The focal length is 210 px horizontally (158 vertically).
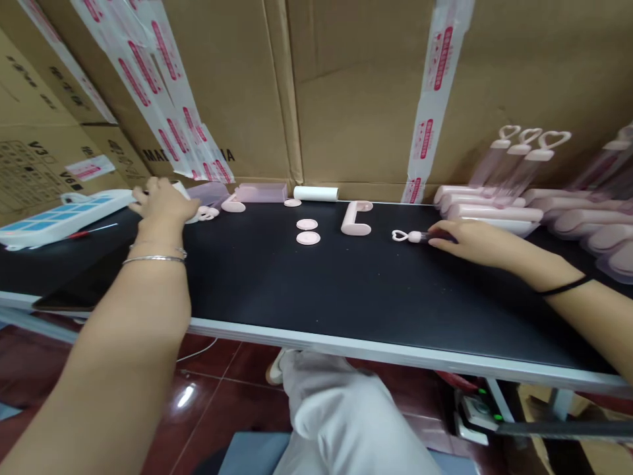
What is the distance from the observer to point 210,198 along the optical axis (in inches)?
19.52

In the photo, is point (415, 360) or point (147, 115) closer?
point (415, 360)

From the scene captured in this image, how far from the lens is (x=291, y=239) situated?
353 mm

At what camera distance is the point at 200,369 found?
0.841 m

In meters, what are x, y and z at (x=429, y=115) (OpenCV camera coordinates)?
(0.193, -0.276, 0.354)

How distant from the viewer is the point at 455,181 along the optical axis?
1.409 feet

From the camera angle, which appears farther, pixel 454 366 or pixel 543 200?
pixel 543 200

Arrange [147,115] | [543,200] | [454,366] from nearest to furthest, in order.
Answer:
[454,366]
[543,200]
[147,115]

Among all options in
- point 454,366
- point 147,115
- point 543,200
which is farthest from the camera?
point 147,115

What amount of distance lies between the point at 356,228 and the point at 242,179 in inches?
13.05

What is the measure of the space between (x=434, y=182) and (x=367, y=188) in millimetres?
139

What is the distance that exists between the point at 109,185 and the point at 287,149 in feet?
1.557

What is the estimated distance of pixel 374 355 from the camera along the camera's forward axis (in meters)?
0.191

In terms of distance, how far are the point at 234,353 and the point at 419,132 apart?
3.624 feet

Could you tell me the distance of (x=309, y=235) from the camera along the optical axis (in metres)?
0.346

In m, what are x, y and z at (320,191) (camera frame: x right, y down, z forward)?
(0.008, -0.135, 0.461)

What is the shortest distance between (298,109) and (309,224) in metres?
0.277

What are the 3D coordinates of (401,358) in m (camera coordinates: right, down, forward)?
(0.076, 0.142, 0.187)

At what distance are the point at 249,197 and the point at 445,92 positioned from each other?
43.6cm

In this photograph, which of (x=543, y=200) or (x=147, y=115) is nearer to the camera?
(x=543, y=200)

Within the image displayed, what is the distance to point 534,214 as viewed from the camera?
31.9 centimetres

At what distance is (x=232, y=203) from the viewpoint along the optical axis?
17.07 inches

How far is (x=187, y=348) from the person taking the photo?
38.60 inches
